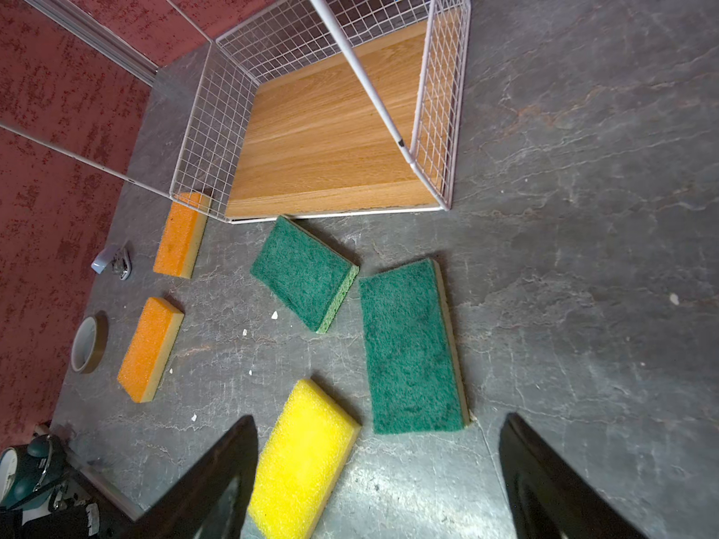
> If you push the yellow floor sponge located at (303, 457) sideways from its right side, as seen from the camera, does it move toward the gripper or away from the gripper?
away from the gripper
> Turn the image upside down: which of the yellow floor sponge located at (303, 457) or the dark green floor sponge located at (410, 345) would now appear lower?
the dark green floor sponge
